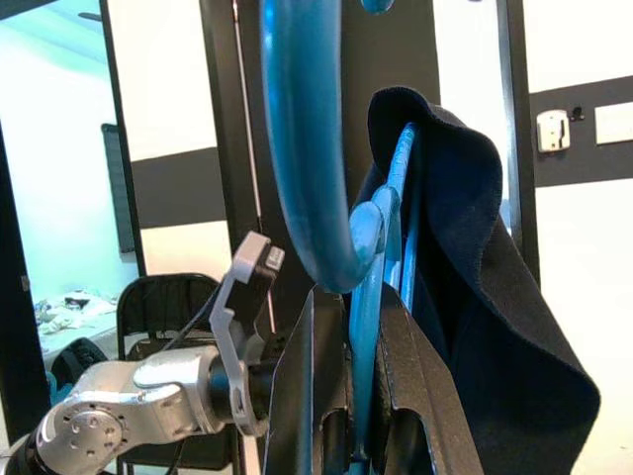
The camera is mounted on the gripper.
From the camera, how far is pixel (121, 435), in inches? 10.8 inches
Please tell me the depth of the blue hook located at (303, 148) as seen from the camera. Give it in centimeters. 5.6 centimeters
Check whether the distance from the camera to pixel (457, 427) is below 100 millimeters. yes
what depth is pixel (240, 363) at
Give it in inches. 10.0 inches
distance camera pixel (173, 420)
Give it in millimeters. 265 millimeters
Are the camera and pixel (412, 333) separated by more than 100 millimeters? no
